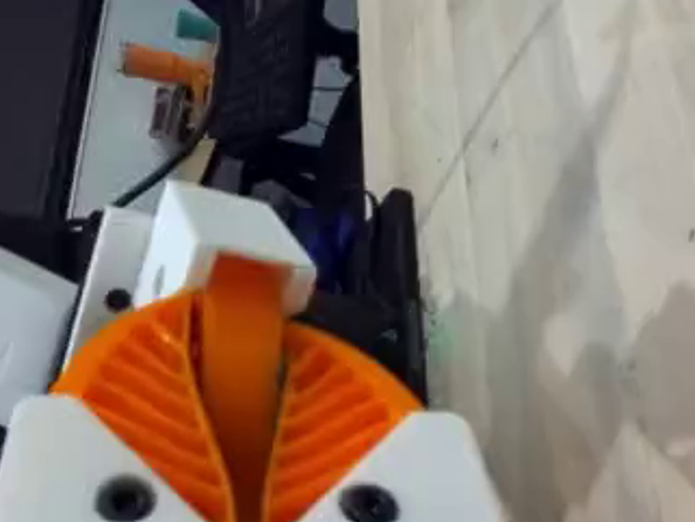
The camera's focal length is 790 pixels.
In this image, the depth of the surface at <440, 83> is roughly 48.9 cm.
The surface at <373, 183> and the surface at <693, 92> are 29.4 cm apart.
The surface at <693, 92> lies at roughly 28.9 cm from the camera.
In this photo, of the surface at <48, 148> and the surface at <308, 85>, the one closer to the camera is the surface at <308, 85>.
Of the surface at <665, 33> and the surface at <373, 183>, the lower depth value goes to the surface at <665, 33>.
